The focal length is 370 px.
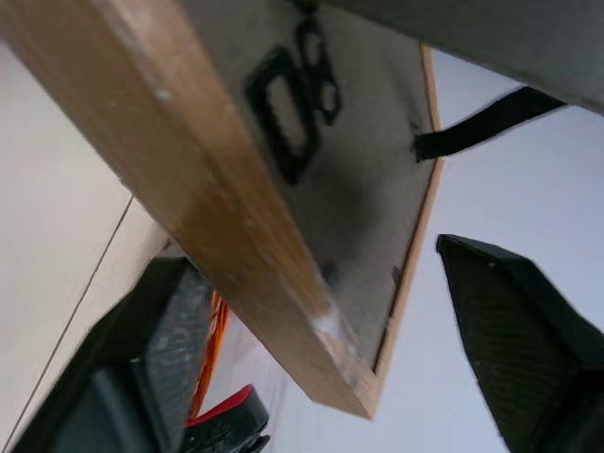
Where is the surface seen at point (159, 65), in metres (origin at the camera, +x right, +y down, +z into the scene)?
(-0.021, -0.025, 0.057)

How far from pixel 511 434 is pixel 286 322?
0.166 ft

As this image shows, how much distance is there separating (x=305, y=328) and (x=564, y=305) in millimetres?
52

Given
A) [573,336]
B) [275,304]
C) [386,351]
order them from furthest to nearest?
[386,351] → [275,304] → [573,336]

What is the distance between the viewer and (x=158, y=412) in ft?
0.210

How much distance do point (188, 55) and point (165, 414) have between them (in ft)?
0.206

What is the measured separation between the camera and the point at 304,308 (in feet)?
0.275

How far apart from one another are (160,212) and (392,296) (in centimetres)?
10.7

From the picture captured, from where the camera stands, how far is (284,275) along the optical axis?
7.7 cm

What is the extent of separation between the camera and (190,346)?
0.247ft

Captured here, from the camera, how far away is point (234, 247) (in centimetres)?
7.4

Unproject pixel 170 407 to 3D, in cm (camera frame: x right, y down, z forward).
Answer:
(-2.3, 3.3, 6.7)

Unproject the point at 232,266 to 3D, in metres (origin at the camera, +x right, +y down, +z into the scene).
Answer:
(-0.013, 0.008, 0.078)

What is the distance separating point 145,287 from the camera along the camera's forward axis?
70mm

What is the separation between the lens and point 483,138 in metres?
0.133

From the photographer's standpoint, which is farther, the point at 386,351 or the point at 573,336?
the point at 386,351

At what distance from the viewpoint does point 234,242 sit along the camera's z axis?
7.3 cm

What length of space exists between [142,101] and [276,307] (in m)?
0.050

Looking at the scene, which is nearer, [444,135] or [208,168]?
[208,168]

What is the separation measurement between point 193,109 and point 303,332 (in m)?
0.057

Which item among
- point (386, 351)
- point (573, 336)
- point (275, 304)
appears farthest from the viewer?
point (386, 351)

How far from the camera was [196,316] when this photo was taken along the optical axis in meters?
0.077

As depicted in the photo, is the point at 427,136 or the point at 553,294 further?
the point at 427,136
